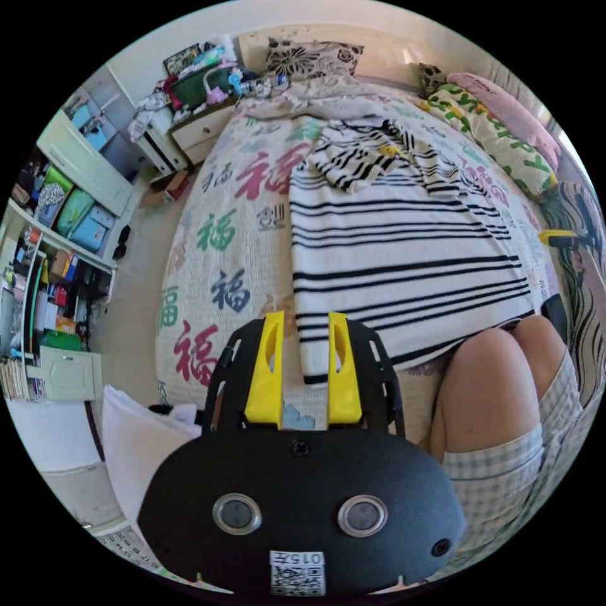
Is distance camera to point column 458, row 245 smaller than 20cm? no
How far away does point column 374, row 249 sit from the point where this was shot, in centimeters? around 27.9cm
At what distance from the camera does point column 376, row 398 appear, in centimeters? around 6.5cm
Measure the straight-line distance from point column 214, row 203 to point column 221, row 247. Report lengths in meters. around 0.152m
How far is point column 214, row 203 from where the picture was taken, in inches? around 14.2in
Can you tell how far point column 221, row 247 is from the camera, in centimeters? around 32.8cm
